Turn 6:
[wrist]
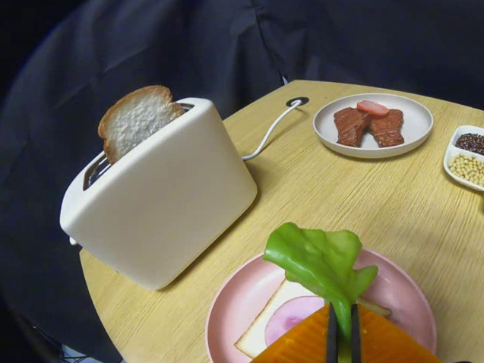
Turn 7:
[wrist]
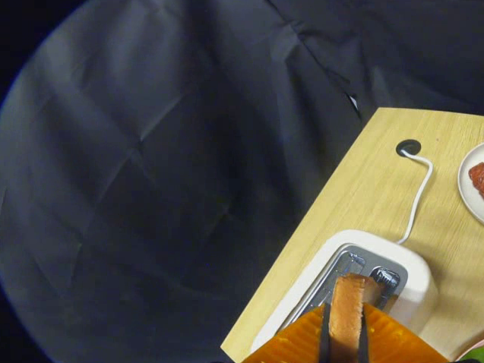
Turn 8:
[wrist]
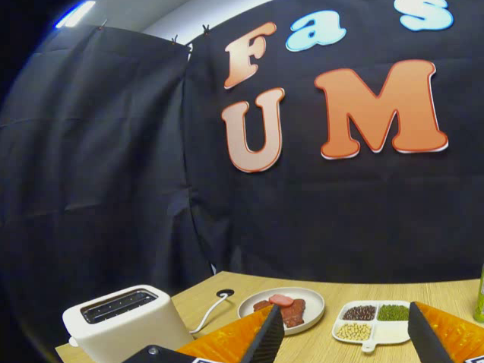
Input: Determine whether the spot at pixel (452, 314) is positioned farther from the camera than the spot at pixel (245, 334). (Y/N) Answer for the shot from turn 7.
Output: N
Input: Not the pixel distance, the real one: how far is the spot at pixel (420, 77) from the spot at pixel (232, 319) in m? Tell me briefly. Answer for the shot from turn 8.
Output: I get 0.871m.
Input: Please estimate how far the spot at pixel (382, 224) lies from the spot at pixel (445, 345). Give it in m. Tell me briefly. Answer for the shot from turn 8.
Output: 0.641m or so.
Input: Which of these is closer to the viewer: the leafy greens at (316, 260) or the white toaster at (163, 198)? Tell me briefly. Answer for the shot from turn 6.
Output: Going with the leafy greens.
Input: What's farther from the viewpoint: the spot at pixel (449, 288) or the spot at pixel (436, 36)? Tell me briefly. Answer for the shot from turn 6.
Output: Looks like the spot at pixel (436, 36).
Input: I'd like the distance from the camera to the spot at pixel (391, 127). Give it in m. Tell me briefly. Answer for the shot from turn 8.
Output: That's 0.579m.
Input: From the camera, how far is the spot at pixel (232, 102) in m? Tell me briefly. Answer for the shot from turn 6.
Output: 1.000m or so.
